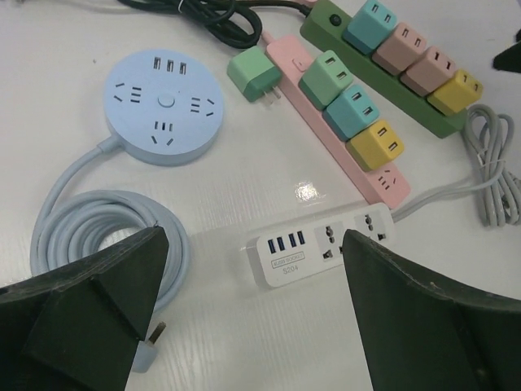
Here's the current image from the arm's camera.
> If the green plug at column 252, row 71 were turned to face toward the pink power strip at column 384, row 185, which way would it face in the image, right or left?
right
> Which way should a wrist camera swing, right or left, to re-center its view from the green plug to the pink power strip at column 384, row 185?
right
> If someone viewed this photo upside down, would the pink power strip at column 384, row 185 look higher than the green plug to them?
yes
